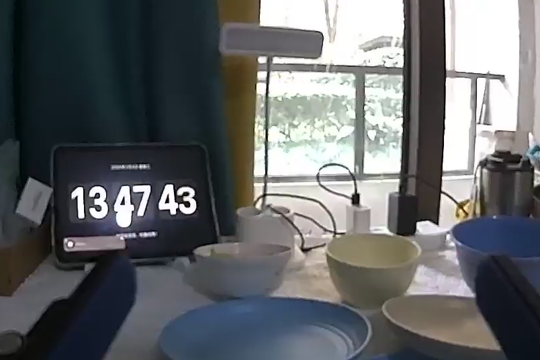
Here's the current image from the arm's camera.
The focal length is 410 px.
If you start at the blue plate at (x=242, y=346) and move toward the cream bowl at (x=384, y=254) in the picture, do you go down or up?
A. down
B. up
B
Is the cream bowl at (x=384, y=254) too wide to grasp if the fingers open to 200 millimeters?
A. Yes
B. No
B
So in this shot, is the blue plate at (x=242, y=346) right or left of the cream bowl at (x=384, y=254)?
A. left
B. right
A
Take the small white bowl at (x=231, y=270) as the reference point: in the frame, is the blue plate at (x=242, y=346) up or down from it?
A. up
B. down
B
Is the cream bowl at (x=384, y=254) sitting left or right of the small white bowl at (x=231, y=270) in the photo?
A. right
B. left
A
